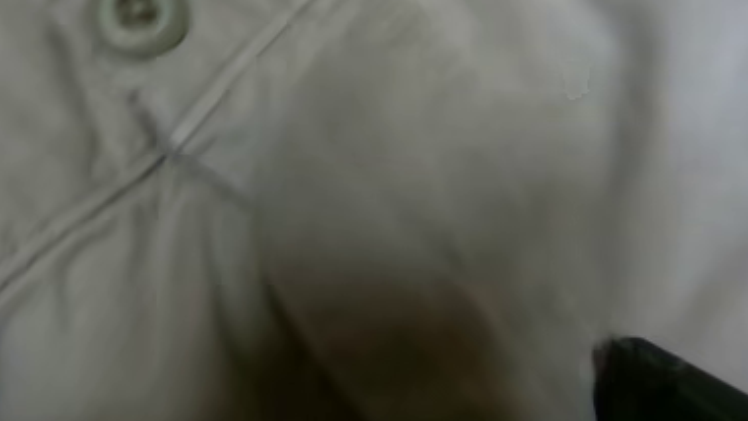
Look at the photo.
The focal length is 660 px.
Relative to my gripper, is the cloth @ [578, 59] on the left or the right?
right
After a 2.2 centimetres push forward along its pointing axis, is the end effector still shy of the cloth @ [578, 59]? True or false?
true
